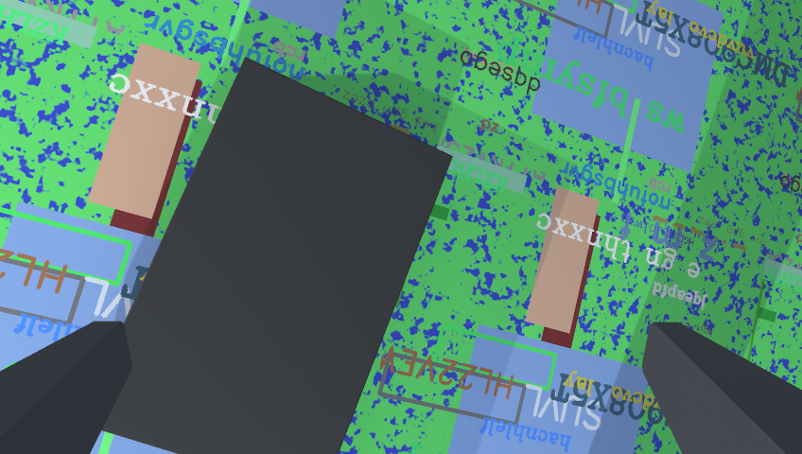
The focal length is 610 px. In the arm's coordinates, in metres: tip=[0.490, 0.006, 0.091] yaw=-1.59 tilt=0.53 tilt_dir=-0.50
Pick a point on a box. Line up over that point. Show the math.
Box: pixel (275, 275)
Going straight down, the gripper lands at: (285, 291)
Offset right in the picture ≈ -0.005 m
Offset up in the picture ≈ 0.008 m
Picture right, in the arm's axes = (cos(yaw), sin(yaw)) = (cos(-1.59), sin(-1.59)) = (-0.019, -1.000)
Picture up, in the arm's axes = (-sin(yaw), cos(yaw)) = (1.000, -0.019)
Move = offset right × picture right + offset up × picture up = -0.005 × (-0.019, -1.000) + 0.008 × (1.000, -0.019) = (0.008, 0.005) m
Goal = tip + move = (0.490, 0.006) + (0.008, 0.005) = (0.498, 0.011) m
Length of the move = √(0.008² + 0.005²) = 0.009 m
Lined up before moving (within 0.02 m)? 0.009 < 0.02, so yes
